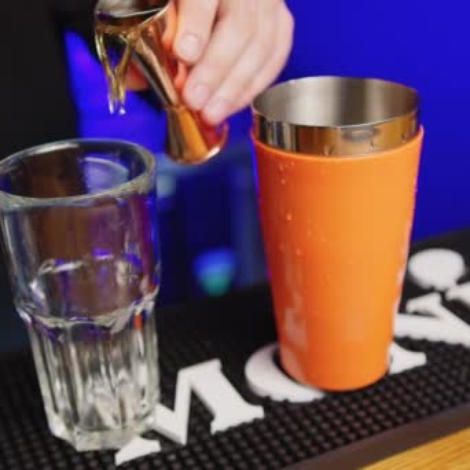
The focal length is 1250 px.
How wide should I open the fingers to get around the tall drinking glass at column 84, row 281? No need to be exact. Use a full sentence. The estimated width of the tall drinking glass at column 84, row 281 is 79 mm.
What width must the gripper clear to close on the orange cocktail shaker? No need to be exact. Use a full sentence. The span of the orange cocktail shaker from edge to edge is 80 mm.
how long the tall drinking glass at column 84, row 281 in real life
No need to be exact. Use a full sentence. Measured along its longest side, the tall drinking glass at column 84, row 281 is about 167 mm.
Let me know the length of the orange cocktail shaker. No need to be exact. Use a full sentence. The actual length of the orange cocktail shaker is close to 167 mm.
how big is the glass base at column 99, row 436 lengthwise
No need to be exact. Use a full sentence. Tip to tip, the glass base at column 99, row 436 measures about 53 mm.
